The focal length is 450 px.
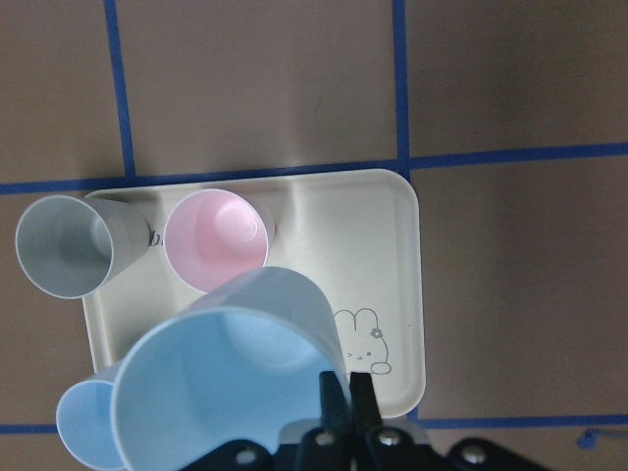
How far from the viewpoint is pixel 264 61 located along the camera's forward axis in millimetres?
381

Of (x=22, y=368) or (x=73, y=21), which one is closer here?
(x=73, y=21)

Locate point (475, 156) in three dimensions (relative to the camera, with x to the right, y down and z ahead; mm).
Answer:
(133, -68, 380)

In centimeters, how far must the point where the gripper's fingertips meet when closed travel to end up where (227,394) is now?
6.5

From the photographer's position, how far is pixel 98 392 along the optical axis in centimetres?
36.8

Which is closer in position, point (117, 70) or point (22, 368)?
point (117, 70)

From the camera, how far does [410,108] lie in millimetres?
378

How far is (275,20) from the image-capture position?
0.374 m

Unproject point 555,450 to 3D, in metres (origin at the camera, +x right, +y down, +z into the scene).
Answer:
(0.220, 0.196, 0.417)

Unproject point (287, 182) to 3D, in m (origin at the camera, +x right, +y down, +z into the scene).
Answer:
(-0.025, -0.048, 0.394)

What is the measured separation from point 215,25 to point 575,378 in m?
0.437

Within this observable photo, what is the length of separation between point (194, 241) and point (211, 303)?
0.221 metres

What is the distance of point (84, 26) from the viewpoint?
1.273ft

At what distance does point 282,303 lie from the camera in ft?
0.525

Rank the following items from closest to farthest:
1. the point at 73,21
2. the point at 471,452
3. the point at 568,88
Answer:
1. the point at 471,452
2. the point at 568,88
3. the point at 73,21

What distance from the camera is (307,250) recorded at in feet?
1.326

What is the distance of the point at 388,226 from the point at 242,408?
9.20 inches

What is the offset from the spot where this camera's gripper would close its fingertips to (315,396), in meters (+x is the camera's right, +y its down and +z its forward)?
(-0.013, 0.010, 0.033)

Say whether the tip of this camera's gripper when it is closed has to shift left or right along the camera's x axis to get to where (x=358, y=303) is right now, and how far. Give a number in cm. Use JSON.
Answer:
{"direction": "right", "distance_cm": 2.5}

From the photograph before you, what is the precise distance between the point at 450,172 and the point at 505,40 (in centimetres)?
11.1

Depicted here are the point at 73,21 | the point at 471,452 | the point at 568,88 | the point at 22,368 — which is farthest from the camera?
the point at 22,368

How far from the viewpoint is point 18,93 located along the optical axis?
40.4 cm

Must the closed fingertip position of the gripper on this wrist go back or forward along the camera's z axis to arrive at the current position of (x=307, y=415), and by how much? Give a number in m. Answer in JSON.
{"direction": "forward", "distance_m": 0.028}

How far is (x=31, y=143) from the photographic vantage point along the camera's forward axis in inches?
16.17

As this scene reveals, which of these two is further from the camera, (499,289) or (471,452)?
(499,289)

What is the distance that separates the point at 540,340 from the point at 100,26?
467 mm

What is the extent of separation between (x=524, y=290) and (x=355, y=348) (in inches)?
6.15
